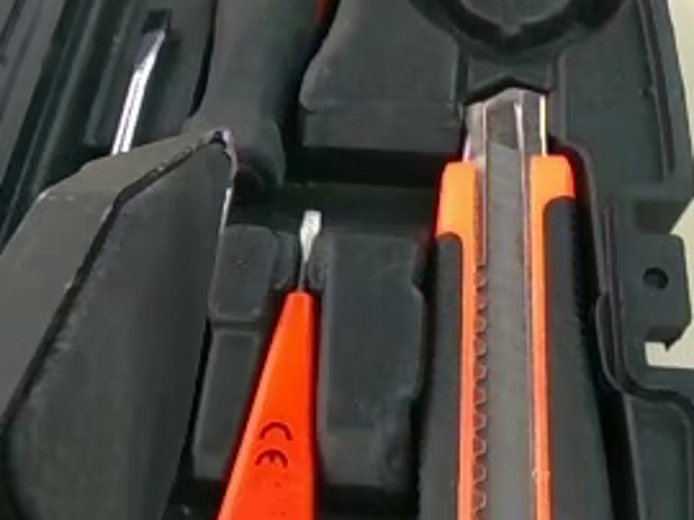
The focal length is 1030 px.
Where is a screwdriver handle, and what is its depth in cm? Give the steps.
Pixel: (273, 6)
Edges: (216, 14), (315, 41)
Span in the image = sqrt((315 - 216)**2 + (41 - 14)**2) = 103 px
Real span ~ 2.4 cm
Depth = focal length * real span / span in the image = 1030 * 2.4 / 103 = 24.0 cm
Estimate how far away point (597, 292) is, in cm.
20.1
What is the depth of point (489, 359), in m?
0.192
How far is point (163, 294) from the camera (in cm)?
8.3
